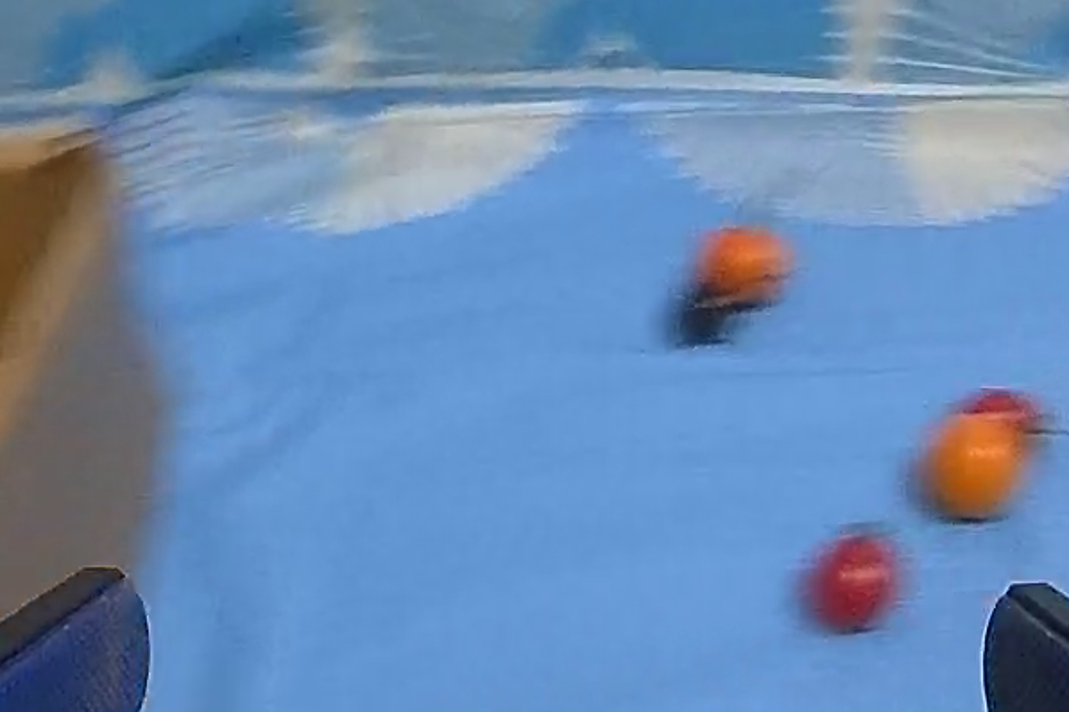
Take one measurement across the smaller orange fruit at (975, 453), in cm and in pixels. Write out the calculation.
Actual span ≈ 4.1 cm
Opposite edges: (954, 519), (989, 414)
Span in pixels = sqrt((989 - 954)^2 + (519 - 414)^2) = 111 px
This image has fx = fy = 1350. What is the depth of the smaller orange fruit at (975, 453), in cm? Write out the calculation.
Depth = focal length * actual span / span in pixels = 1350 * 4.1 / 111 = 49.9 cm
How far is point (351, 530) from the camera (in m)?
0.497
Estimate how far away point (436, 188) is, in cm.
69.4
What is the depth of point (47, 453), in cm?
39.6
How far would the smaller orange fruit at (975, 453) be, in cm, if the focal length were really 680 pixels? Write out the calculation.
Depth = focal length * actual span / span in pixels = 680 * 4.1 / 111 = 25.1 cm
